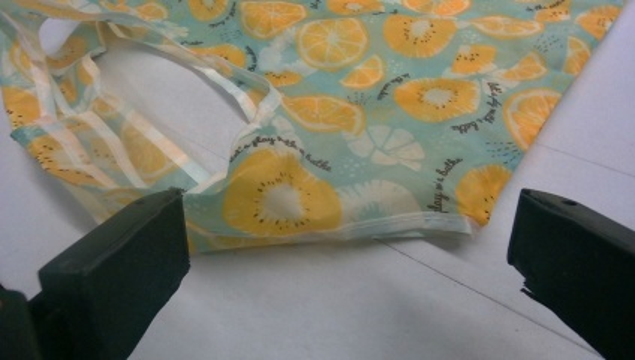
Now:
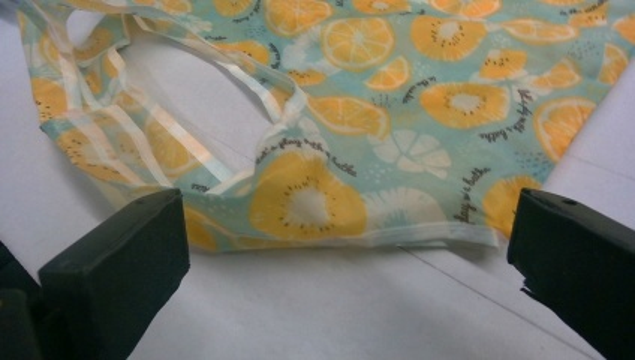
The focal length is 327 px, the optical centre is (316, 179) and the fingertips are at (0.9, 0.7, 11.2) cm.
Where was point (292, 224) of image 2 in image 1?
[267, 220]
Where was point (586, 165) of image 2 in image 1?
[554, 153]
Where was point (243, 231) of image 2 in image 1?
[219, 230]
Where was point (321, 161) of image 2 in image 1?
[294, 157]
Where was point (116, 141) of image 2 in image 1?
[90, 146]
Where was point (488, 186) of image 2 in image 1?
[461, 176]
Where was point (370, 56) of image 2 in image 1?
[345, 55]
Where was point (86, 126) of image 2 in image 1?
[58, 133]
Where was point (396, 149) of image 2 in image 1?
[370, 143]
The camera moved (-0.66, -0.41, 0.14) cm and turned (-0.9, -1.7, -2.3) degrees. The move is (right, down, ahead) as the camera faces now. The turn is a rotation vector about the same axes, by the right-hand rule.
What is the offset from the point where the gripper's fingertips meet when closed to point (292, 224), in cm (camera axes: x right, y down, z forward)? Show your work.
Same point in image 1: (267, 220)
Lens distortion: small
With the camera's turn undone = (267, 220) rotated by (0.9, 1.7, 2.3) degrees = (275, 213)
Disparity in x = 275 - 292 = -17 px
Pixels from centre = 275 - 316 = -41 px
Depth = (focal length * move right - pixels from centre * move ahead) / disparity = (327 * (-0.66) - (-41) * 0.14) / (-17) = (-215.82 - (-5.74)) / (-17) = -210.08 / (-17) = 12.4 cm
Right of the camera = (x - centre x) * depth / focal length = (292 - 316) * 12.4 / 327 = -0.9 cm
Down from the camera = (y - centre y) * depth / focal length = (224 - 179) * 12.4 / 327 = 1.7 cm
From the fingertips = (right, down, depth) - fingertips = (-0.9, 1.7, 12.4) - (0.9, 0.7, 11.2) = (-1.8, 1.0, 1.2) cm
Is that point where the fingertips would close? maybe
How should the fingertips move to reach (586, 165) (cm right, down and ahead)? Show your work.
Same point in image 1: (554, 153)
Lens distortion: small
With the camera's turn undone = (554, 153) rotated by (0.9, 1.7, 2.3) degrees = (570, 157)
Disparity in x = 570 - 586 = -16 px
Pixels from centre = 570 - 316 = 254 px
Depth = (focal length * move right - pixels from centre * move ahead) / disparity = (327 * (-0.66) - 254 * 0.14) / (-16) = (-215.82 - 35.56) / (-16) = -251.38 / (-16) = 15.7 cm
Right of the camera ≈ 13.1 cm
Down from the camera ≈ -0.7 cm
From the fingertips = (right, down, depth) - fingertips = (13.1, -0.7, 15.7) - (0.9, 0.7, 11.2) = (12.2, -1.4, 4.5) cm
Is that point where the fingertips would close? no
